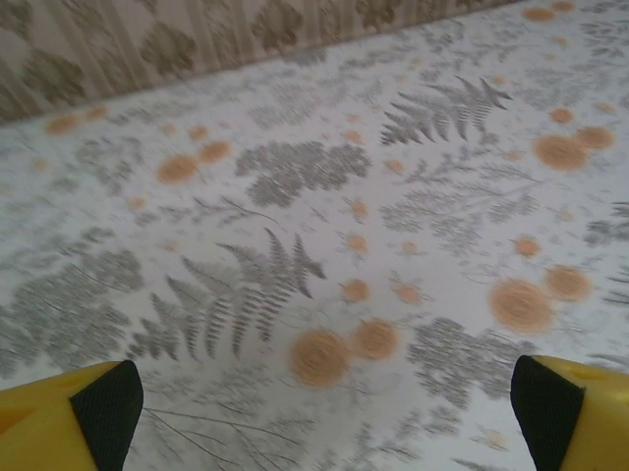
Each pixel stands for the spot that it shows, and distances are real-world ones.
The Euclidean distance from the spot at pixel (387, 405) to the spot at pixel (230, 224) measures 193 millimeters.
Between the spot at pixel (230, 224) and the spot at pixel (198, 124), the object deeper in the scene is the spot at pixel (198, 124).
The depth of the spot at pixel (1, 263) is 331 millimeters.
